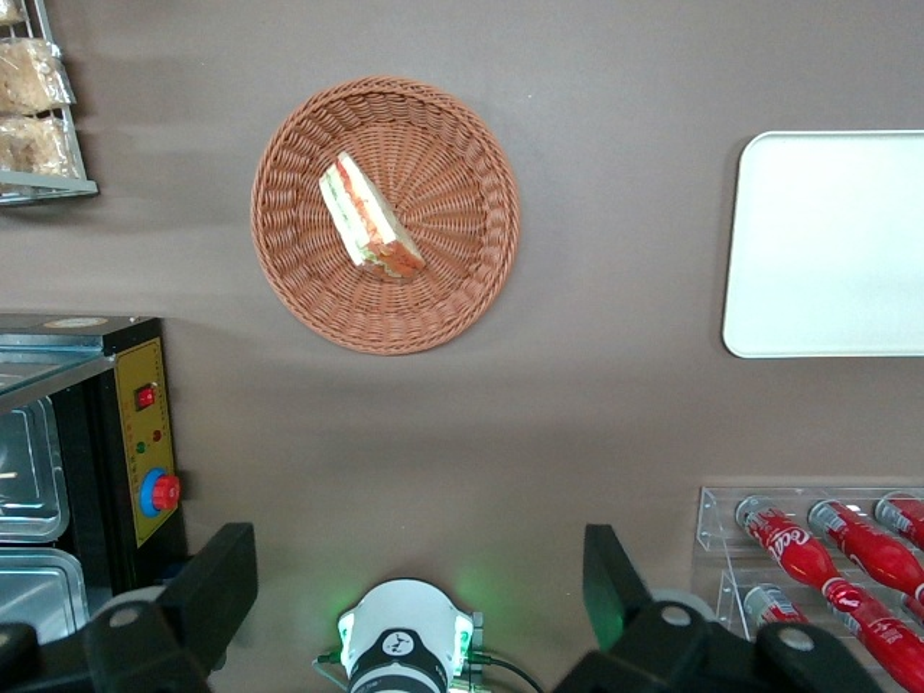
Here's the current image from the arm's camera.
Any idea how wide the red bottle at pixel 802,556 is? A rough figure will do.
approx. 2 in

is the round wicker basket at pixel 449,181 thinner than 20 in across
yes

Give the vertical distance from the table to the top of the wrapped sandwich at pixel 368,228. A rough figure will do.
approx. 5 in

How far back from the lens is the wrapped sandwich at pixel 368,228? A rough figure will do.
approx. 22 in

